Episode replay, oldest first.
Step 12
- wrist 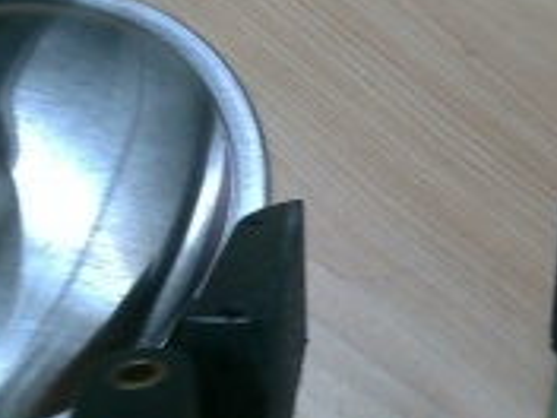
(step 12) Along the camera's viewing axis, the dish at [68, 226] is 18.9 cm out.
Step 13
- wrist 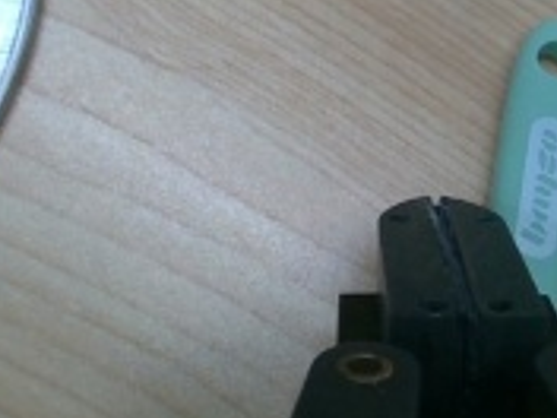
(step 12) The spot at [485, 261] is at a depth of 18.0 cm.
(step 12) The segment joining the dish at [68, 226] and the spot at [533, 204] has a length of 12.6 cm.
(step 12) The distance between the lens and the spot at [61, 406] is 17.0 cm.
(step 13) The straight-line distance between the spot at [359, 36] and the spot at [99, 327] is 6.7 cm.
